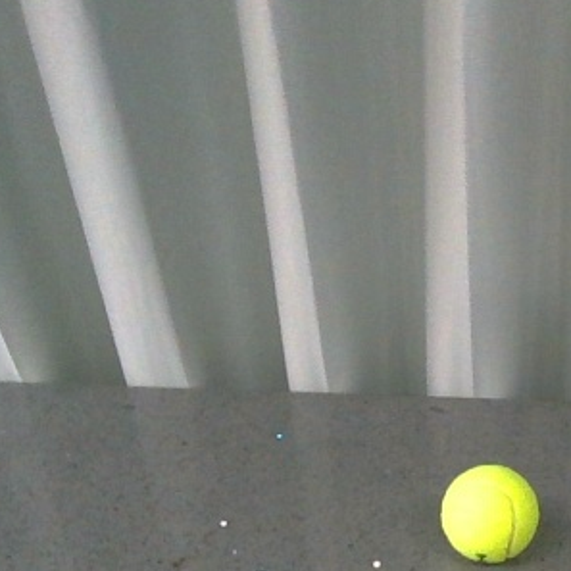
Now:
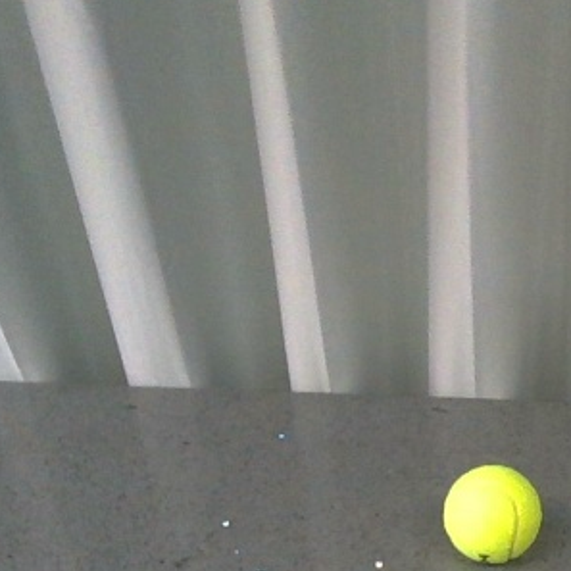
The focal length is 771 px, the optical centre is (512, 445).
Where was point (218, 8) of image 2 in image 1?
[215, 9]
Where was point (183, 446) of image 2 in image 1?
[181, 447]
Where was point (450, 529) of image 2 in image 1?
[448, 529]
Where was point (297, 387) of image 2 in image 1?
[294, 387]
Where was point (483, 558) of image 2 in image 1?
[480, 558]
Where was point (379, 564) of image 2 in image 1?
[377, 563]
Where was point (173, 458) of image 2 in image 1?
[171, 458]
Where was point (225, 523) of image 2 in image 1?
[223, 523]
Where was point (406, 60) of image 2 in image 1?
[403, 60]
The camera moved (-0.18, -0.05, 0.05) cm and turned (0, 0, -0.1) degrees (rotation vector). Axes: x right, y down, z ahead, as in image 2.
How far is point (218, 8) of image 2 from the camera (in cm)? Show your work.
In image 1: (215, 9)
Lens distortion: too large to triangulate
Depth by eye ≈ 58.1 cm
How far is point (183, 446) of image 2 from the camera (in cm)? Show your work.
In image 1: (181, 447)
Lens distortion: small
Corrected for the turn = (181, 447) rotated by (0, 0, 0.1) degrees = (181, 446)
Shift in x = 181 - 183 = -2 px, too small to triangulate
Depth by eye ≈ 65.6 cm
